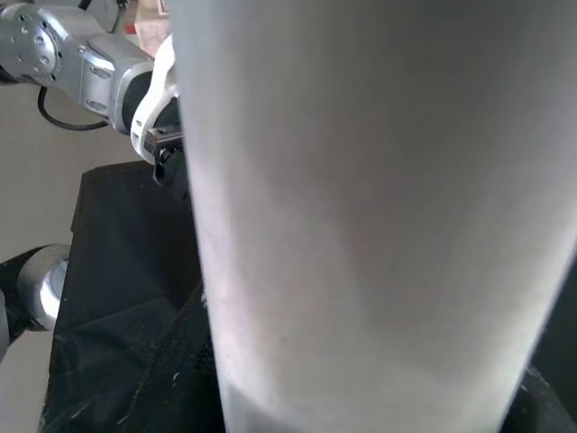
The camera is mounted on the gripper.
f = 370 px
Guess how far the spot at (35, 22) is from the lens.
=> I'd estimate 25.7 centimeters.
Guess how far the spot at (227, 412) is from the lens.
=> I'd estimate 6.7 centimeters.
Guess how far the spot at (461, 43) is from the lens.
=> I'd estimate 3.8 centimeters.
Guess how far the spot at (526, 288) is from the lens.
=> I'd estimate 5.2 centimeters.
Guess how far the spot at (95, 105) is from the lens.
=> I'd estimate 26.3 centimeters.
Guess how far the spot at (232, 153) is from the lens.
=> I'd estimate 4.9 centimeters.
